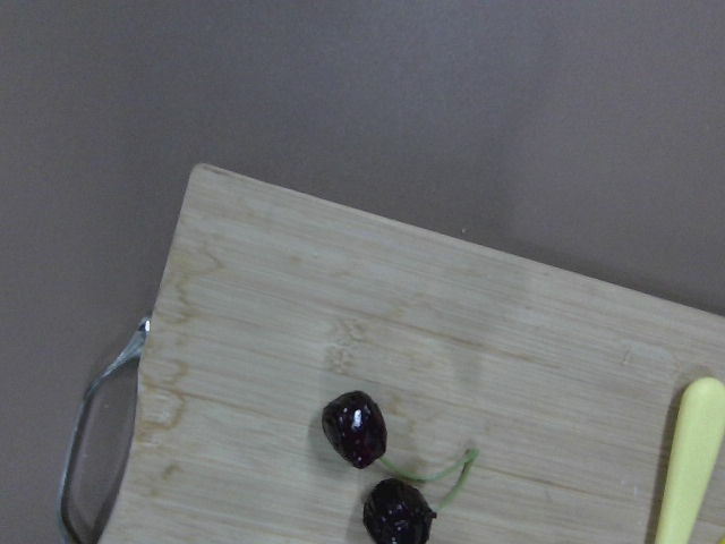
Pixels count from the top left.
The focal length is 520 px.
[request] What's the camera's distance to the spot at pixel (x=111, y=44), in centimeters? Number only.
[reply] 20.1
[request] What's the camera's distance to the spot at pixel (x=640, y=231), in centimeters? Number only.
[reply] 23.0
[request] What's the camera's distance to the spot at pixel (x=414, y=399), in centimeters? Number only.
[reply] 20.8
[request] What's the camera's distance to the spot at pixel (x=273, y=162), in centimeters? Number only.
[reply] 21.0
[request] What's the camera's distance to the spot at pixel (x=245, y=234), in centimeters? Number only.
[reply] 19.6
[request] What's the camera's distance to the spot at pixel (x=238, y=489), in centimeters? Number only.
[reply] 20.2
